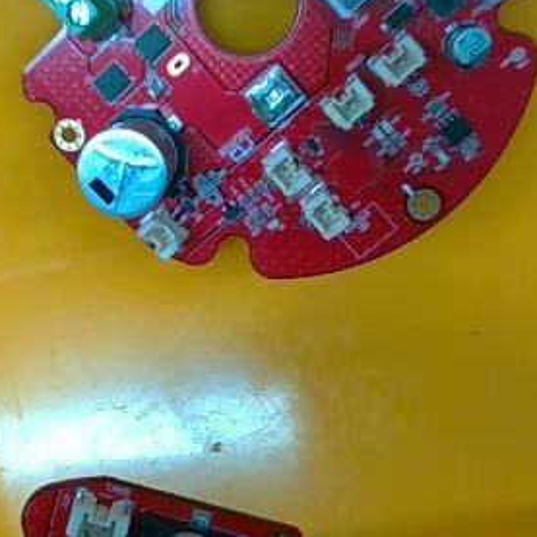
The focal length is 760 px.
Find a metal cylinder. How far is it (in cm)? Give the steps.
Position in the image: (132, 167)
Endpoints: (104, 130), (156, 203)
Apparent size = √((156 - 104)² + (203 - 130)²) = 90 px
Real size ≈ 1.5 cm
Depth = focal length × real size / apparent size = 760 × 1.5 / 90 = 12.7 cm
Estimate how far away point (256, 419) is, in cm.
18.2
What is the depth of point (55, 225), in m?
0.16
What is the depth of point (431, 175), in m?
0.14
